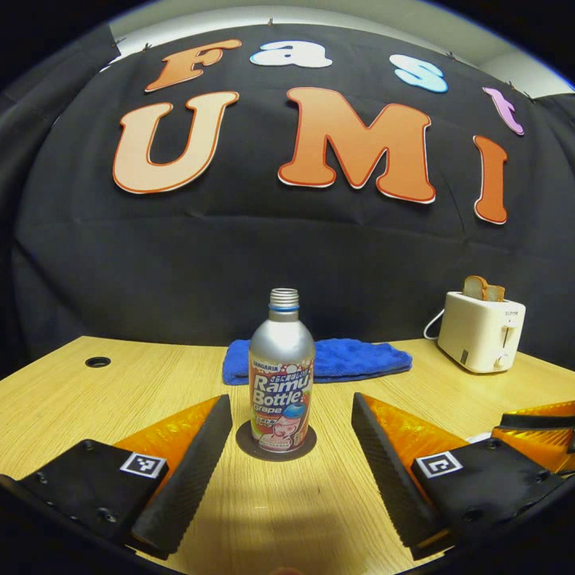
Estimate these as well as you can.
Question: To pick up the bottle, how wide is it across? Use mm.
Answer: 55 millimeters

Question: Identify the one closer to the camera: the blue cloth at pixel <352, 360> or the bottle.
Answer: The bottle

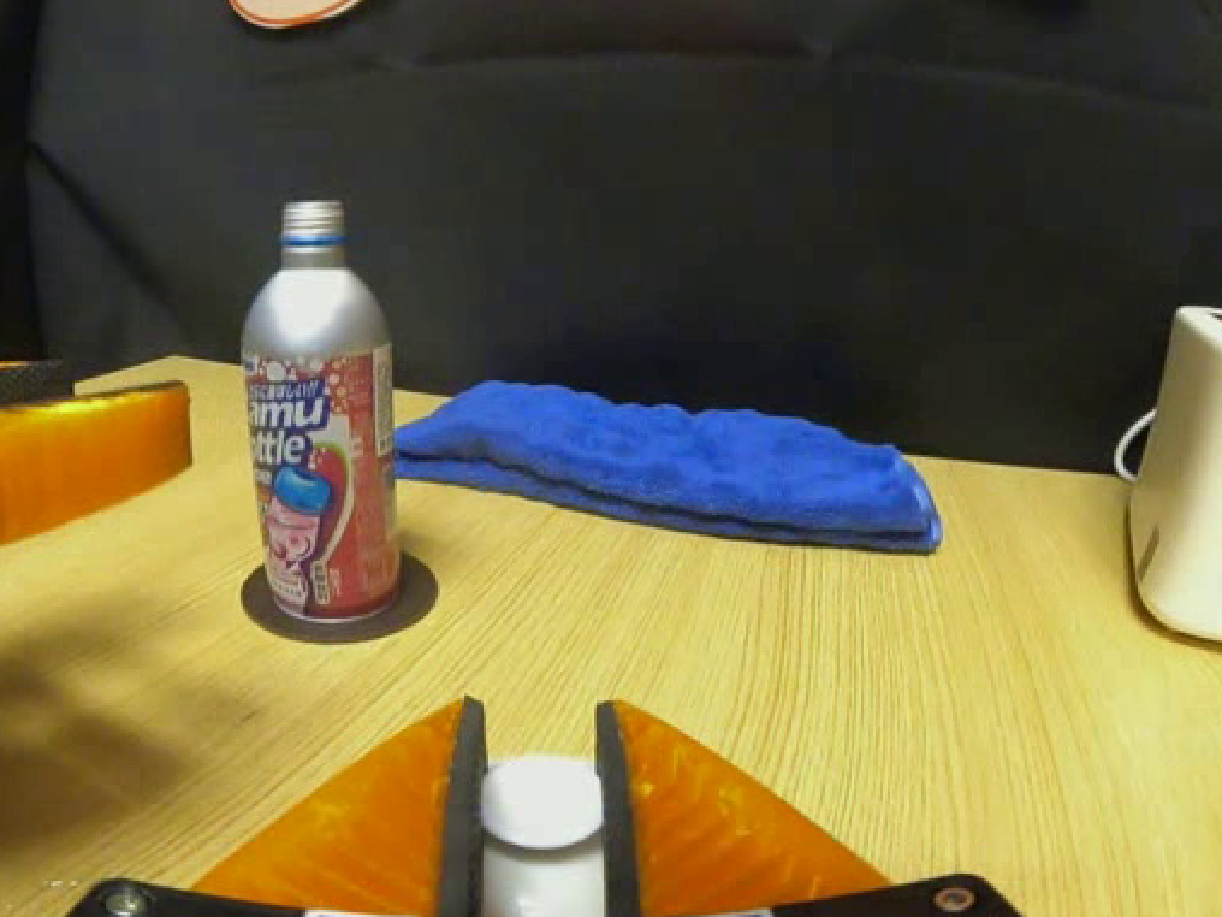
Question: Identify the one closer to the camera: the cloth or the bottle.
Answer: The bottle

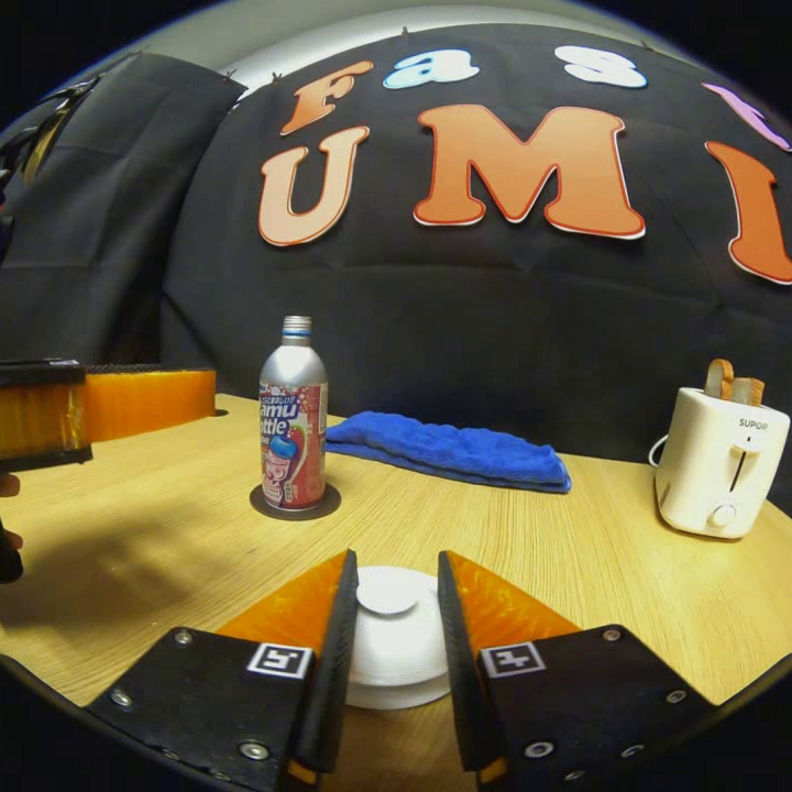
Question: Identify the one closer to the camera: the bottle or the white lid.
Answer: The white lid

